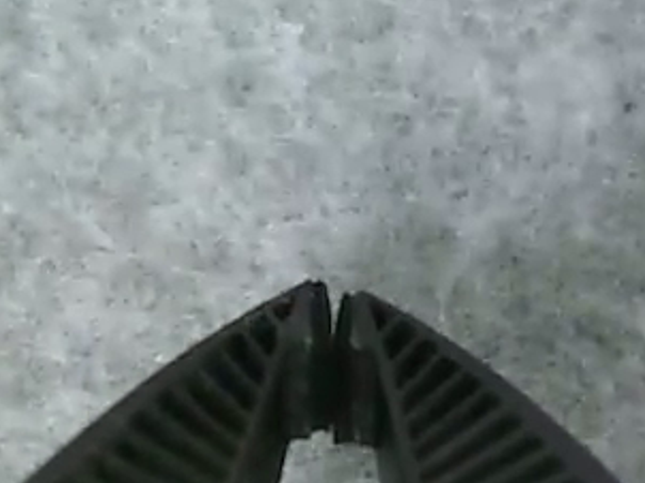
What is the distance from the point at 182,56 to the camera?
0.167 meters

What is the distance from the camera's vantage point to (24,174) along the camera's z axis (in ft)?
0.558

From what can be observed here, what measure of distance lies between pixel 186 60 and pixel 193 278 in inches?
1.47

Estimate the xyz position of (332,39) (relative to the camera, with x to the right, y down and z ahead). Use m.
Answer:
(0.002, -0.035, 0.164)

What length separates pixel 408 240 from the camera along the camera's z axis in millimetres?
164

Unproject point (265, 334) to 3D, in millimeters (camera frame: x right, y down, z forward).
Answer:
(-7, 12, 125)

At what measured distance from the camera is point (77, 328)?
6.69 inches

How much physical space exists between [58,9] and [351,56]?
0.169ft

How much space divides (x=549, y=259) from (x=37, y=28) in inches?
3.80

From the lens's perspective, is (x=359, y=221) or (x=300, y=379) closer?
(x=300, y=379)

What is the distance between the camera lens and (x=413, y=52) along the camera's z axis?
6.41 inches

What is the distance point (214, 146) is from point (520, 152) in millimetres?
52

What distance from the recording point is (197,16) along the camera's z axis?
167 millimetres

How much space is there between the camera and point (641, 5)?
0.520ft

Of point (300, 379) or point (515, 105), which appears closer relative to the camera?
point (300, 379)

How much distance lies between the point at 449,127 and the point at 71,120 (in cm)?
6.5

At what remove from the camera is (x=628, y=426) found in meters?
0.161

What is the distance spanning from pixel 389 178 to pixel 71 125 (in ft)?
0.183

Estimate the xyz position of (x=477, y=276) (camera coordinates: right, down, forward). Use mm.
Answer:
(26, 6, 163)

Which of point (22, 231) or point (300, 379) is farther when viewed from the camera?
point (22, 231)

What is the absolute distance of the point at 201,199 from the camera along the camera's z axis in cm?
16.7
